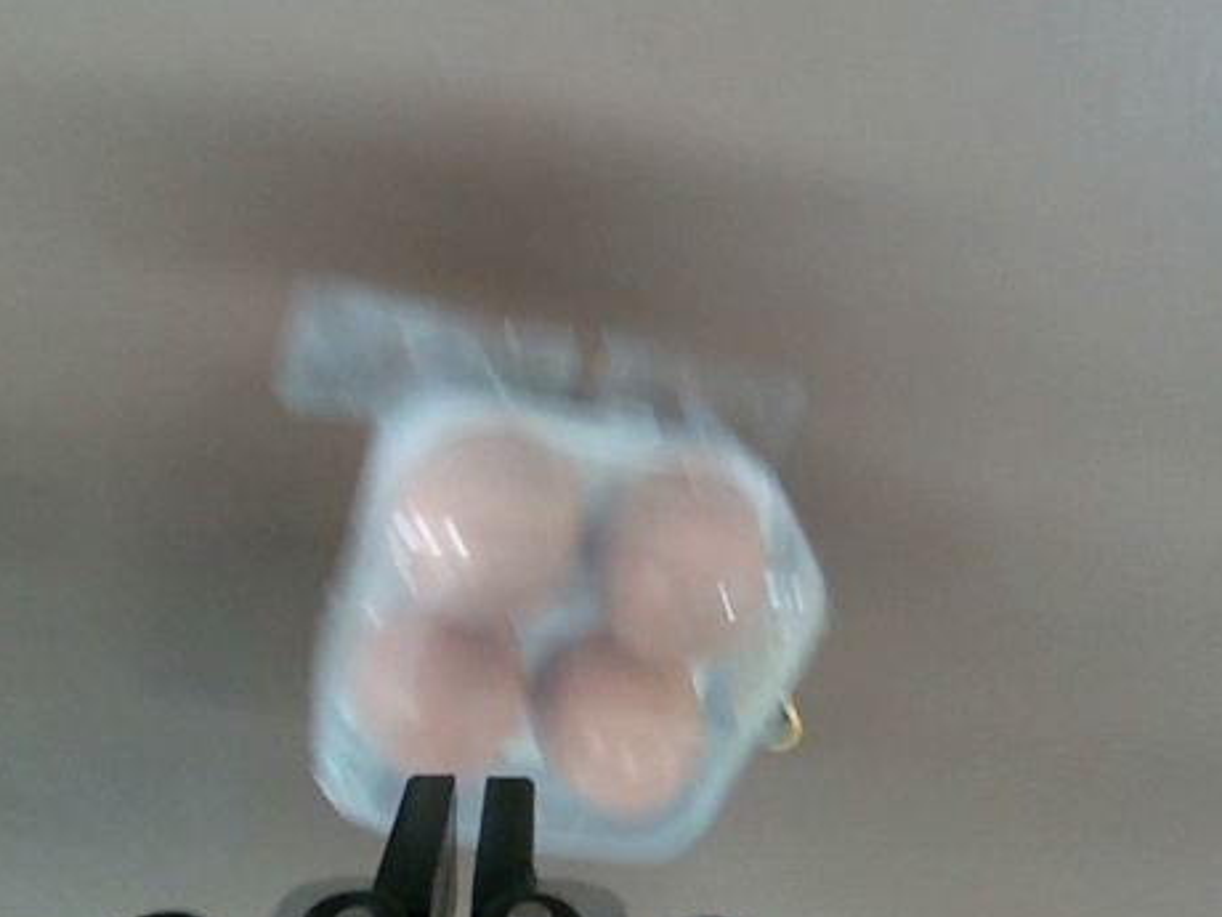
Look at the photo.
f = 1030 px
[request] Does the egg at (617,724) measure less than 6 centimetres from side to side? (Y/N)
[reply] Y.
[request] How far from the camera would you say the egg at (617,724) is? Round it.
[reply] Roughly 24 centimetres.
